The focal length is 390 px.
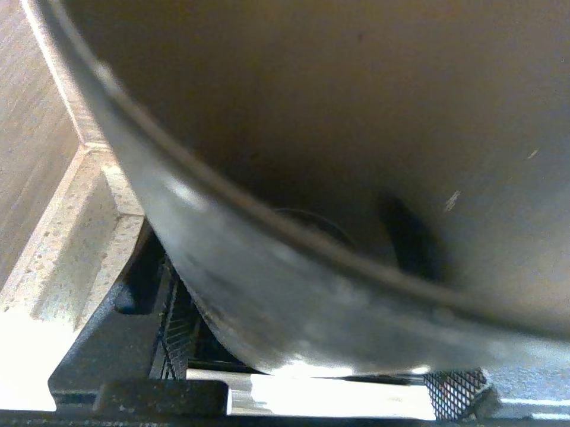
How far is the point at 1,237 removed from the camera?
14.5 cm

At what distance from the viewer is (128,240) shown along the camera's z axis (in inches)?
8.59

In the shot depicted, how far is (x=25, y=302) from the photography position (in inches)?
5.87

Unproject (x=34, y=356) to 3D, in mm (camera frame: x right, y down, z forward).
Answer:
(-101, 58, 149)

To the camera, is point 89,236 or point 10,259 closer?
point 10,259

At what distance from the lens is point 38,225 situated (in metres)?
0.168

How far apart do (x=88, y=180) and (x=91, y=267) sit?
0.147 feet

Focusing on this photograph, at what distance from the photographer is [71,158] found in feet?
0.632

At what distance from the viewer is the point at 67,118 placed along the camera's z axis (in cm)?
18.5

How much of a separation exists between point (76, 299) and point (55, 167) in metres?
0.064

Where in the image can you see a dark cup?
[360, 149]

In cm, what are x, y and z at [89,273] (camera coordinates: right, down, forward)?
(-10.1, 3.1, 19.3)

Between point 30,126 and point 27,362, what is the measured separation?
3.84 inches

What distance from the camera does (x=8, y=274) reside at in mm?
152

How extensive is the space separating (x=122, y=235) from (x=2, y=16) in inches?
4.62

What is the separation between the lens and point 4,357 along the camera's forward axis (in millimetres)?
143
